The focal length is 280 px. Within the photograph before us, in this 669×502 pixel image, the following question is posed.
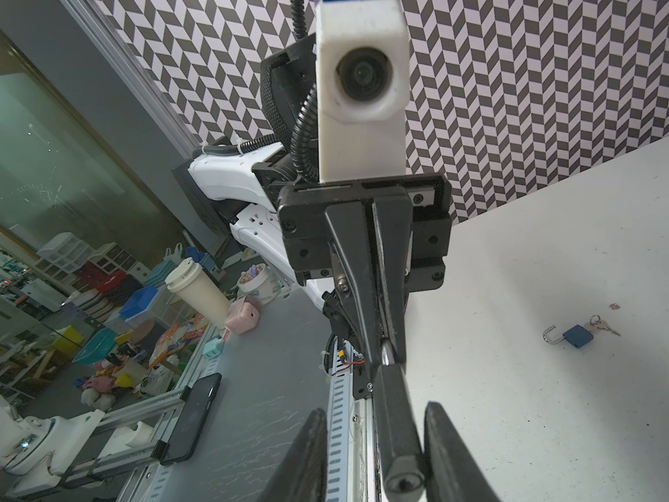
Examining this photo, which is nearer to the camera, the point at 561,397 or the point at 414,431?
the point at 414,431

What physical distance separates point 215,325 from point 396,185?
78.8 cm

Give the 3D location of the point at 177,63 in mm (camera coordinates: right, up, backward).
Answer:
(-294, 335, -594)

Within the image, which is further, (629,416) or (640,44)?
(640,44)

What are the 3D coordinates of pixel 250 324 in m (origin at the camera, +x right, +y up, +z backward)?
(-0.207, -0.182, -0.738)

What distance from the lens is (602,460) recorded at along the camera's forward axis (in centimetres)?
24.5

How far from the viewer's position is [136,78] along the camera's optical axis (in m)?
0.598

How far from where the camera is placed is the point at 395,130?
0.131 m

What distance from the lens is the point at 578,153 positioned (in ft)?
1.964

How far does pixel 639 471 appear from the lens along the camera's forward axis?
225 mm

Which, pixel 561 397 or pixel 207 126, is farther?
pixel 207 126

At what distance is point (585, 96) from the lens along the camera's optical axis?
54.2 centimetres

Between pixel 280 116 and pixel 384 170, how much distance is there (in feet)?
0.344

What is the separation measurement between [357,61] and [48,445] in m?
0.958

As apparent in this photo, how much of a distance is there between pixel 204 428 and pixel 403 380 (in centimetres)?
62.8

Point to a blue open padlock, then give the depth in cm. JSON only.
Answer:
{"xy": [575, 337], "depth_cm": 33.5}

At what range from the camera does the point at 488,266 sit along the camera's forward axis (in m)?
0.506

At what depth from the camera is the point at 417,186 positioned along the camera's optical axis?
0.157 metres
